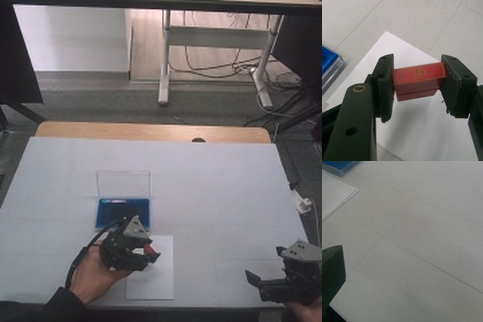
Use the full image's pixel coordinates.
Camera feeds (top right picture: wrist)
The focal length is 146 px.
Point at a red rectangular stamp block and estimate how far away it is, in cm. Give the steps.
Position in the image: (418, 80)
Opposite edges: (393, 85), (444, 77)
Size in the image = √((444 − 393)² + (85 − 77)²) = 52 px
Real size ≈ 3.4 cm
Depth = focal length × real size ÷ size in the image = 146 × 3.4 ÷ 52 = 9.5 cm
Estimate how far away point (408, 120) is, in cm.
14.3
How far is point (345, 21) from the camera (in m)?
0.178
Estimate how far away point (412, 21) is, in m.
0.187
